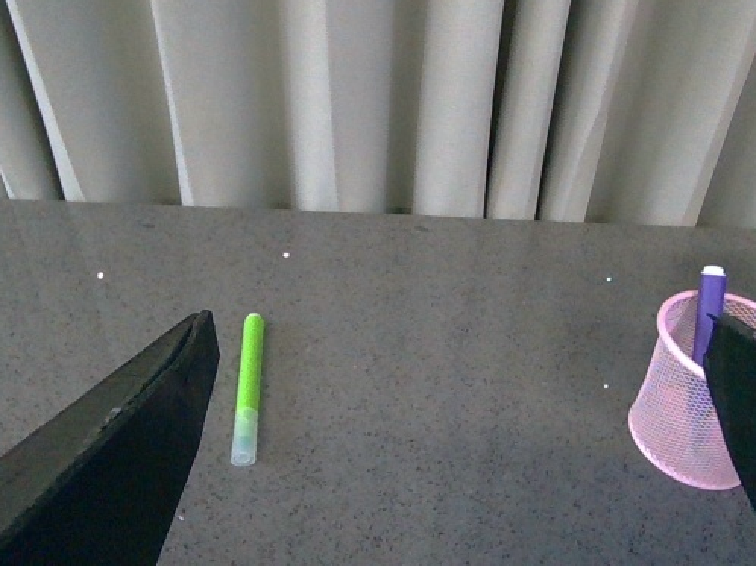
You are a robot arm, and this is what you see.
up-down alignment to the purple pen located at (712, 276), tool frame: 0.166 metres down
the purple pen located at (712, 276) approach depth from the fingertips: 0.242 metres
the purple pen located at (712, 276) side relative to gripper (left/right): right
